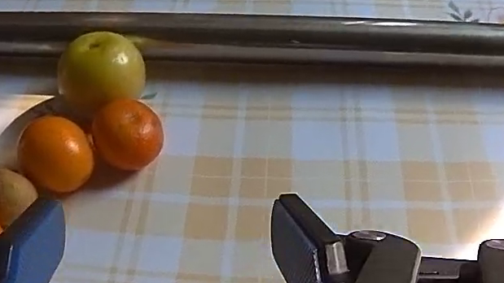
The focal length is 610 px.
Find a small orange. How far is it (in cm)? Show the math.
Position in the image: (124, 128)
Endpoints: (127, 98), (127, 170)
Size in pixels = 170 - 98 = 72 px
Actual size: about 3.5 cm
Depth = focal length * actual size / size in pixels = 610 * 3.5 / 72 = 29.7 cm
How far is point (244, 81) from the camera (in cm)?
34.4
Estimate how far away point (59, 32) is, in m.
0.35
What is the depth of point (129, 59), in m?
0.32
